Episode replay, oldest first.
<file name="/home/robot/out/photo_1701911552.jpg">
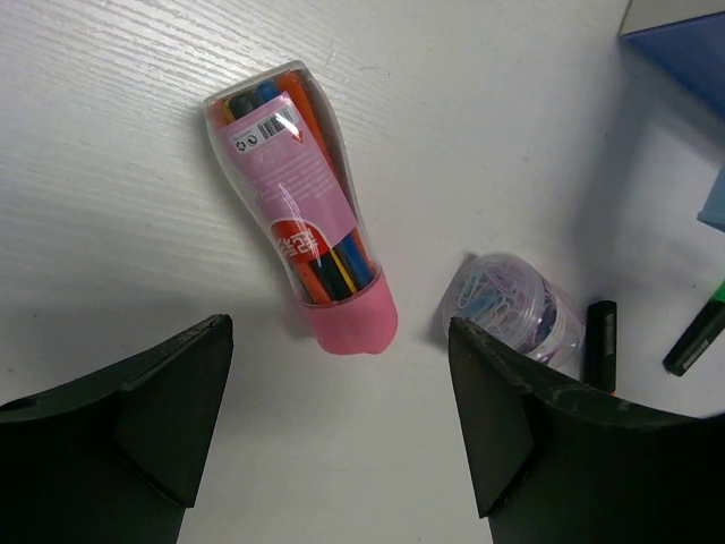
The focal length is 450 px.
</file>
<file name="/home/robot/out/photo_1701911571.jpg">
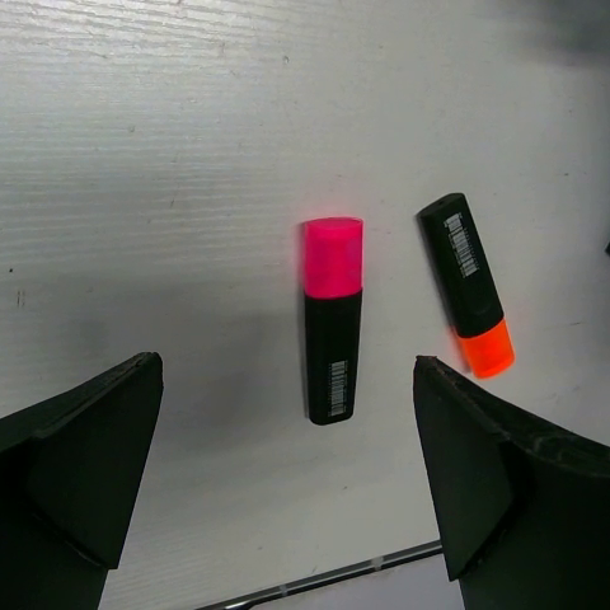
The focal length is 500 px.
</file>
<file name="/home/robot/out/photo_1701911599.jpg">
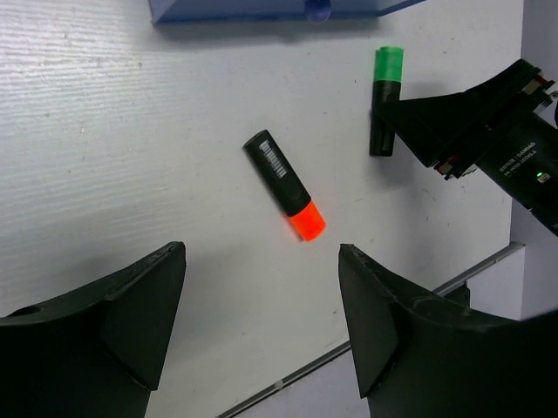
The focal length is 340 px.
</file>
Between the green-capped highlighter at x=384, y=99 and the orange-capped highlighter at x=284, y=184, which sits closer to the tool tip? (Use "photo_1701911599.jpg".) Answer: the orange-capped highlighter
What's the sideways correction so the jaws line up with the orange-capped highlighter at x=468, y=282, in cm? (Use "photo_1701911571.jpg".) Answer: 8.6 centimeters right
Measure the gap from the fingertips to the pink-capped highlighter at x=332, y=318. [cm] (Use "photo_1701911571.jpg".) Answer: 8.1 centimeters
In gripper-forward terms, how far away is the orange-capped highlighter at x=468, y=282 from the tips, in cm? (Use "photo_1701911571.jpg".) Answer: 8.6 centimeters
